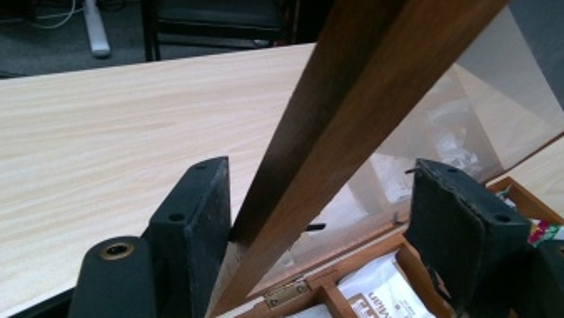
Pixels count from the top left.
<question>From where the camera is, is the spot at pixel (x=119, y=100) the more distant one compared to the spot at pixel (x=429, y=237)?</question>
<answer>yep</answer>
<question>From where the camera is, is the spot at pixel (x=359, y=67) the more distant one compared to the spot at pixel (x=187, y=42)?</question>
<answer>nope</answer>
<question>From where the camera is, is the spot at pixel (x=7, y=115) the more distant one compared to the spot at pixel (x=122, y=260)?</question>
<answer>yep</answer>
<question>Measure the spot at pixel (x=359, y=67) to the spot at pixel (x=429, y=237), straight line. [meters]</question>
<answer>0.059 m</answer>
